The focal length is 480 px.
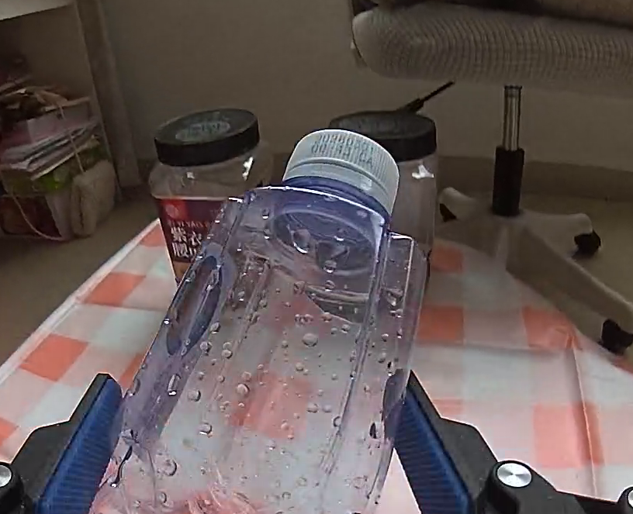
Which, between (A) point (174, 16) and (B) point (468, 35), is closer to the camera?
(B) point (468, 35)

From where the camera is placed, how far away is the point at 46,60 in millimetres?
1168

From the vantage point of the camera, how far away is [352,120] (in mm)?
405

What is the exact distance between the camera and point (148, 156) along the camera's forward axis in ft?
4.509

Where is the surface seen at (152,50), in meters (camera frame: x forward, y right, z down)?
(1.199, -0.446, -0.584)

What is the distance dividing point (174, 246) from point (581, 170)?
1151 mm

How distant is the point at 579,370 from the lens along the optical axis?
1.087 feet

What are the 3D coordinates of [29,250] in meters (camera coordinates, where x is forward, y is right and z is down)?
(1.159, -0.793, -0.019)

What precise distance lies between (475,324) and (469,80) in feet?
0.766

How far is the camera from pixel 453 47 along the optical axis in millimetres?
405

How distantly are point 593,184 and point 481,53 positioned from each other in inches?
38.60

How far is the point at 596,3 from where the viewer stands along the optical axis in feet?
1.274

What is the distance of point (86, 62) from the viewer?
1163 millimetres

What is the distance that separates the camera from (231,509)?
0.091 m

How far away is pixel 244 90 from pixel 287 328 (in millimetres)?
1228

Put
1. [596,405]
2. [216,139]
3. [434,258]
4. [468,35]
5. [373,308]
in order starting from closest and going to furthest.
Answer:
[373,308] → [596,405] → [216,139] → [468,35] → [434,258]

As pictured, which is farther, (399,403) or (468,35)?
(468,35)

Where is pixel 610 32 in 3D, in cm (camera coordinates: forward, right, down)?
(39.5, 31.8, -23.2)

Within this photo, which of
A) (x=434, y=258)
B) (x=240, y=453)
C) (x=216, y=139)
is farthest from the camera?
(x=434, y=258)

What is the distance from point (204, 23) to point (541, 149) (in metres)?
0.955

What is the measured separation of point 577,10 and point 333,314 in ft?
1.589

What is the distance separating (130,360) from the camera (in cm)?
39.0

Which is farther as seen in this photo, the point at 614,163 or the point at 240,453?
the point at 614,163
